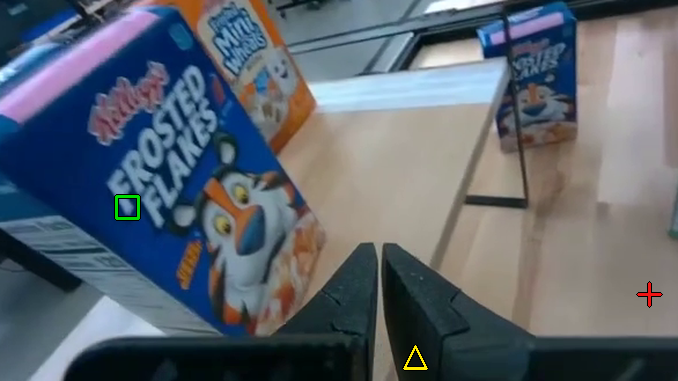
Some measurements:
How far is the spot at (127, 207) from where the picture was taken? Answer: 10.4 cm
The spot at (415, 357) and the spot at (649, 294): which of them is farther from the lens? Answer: the spot at (649, 294)
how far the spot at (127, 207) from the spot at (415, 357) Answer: 8.5 cm
